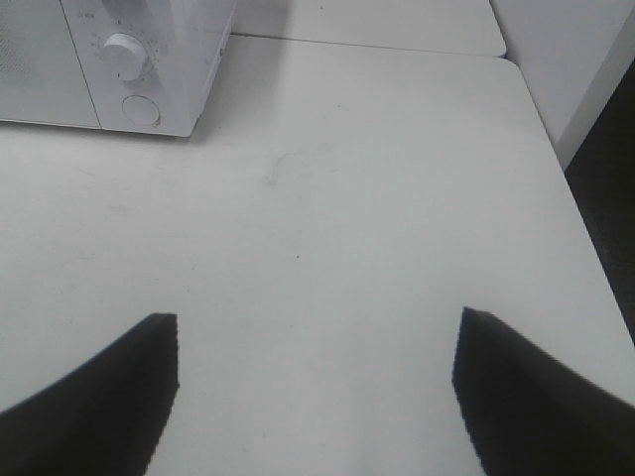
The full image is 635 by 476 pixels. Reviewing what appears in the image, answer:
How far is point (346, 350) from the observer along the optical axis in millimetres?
388

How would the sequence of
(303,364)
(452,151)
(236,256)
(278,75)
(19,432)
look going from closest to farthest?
(19,432) → (303,364) → (236,256) → (452,151) → (278,75)

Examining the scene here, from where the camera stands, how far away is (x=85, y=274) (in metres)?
0.421

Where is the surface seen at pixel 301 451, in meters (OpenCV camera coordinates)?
(-0.011, 0.158, 0.338)

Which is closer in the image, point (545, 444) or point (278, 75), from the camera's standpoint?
point (545, 444)

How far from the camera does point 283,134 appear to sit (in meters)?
0.562

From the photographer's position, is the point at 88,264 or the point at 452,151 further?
the point at 452,151

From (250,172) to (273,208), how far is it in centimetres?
5.7

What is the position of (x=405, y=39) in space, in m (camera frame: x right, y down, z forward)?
(0.128, -0.260, 0.723)

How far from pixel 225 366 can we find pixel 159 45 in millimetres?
283

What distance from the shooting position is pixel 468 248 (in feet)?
1.536

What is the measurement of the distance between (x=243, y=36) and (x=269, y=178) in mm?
291

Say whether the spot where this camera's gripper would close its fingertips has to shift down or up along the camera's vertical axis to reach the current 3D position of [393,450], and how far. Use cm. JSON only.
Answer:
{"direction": "down", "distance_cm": 12.8}

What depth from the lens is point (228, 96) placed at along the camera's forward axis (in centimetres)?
60.2

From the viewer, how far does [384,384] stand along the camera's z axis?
37.3cm

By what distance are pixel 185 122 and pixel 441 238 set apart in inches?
11.07

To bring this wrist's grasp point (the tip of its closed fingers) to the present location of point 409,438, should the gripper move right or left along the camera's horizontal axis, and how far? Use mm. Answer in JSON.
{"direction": "right", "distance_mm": 64}

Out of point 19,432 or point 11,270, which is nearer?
point 19,432

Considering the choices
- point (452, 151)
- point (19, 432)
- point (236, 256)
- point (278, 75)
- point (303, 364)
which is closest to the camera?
point (19, 432)

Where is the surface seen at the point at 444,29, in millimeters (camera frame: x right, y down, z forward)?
(192, -285, 750)

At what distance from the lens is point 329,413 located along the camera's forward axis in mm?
356

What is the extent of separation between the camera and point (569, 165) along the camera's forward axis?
0.648 metres

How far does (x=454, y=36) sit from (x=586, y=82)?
24.3cm

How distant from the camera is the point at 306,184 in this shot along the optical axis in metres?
0.510

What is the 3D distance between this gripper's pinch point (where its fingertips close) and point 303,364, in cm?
27.1

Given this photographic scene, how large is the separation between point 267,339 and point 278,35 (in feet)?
1.565

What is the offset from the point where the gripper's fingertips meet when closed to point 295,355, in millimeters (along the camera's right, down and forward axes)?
(-17, 75, 263)
